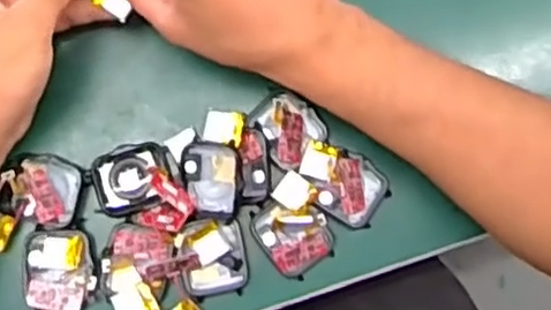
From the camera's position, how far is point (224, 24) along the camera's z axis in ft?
1.289

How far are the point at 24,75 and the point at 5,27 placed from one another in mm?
26

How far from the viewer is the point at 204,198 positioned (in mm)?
460

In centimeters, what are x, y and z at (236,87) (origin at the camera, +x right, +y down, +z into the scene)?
(-2.3, -4.1, 47.9)

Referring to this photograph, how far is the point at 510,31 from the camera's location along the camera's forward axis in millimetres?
490

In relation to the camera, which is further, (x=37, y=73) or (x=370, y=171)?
(x=370, y=171)

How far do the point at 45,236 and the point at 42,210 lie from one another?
1.5 centimetres

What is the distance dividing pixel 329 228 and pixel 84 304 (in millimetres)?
144

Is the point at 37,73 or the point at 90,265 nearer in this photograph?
the point at 37,73

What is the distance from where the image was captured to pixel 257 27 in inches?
15.59

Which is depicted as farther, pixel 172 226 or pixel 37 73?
pixel 172 226

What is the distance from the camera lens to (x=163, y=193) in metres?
0.447

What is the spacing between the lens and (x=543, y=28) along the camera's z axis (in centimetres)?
49.0

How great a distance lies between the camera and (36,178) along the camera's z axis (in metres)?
0.459

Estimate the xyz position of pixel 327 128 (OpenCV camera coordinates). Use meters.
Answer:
(0.031, -0.015, 0.463)

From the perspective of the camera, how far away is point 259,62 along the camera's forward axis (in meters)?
0.413

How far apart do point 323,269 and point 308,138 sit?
0.076 metres

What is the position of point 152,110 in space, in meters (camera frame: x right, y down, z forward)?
(-0.072, -0.026, 0.469)

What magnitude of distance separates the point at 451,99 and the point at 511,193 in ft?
0.191

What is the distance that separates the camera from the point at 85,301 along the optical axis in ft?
1.480

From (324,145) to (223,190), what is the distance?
0.209 feet
